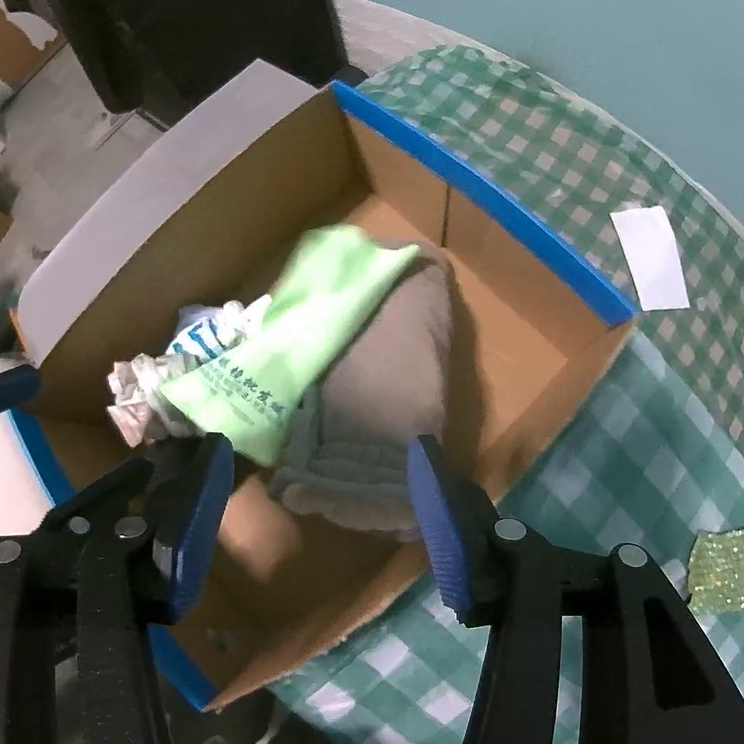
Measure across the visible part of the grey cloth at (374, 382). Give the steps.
Real span ≈ 14.6 cm
Edge pixels: (340, 525), (398, 282)
Span in the image = √((398 − 340)² + (525 − 282)²) = 250 px
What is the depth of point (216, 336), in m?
0.28
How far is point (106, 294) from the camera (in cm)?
23.9
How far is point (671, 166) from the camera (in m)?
0.55
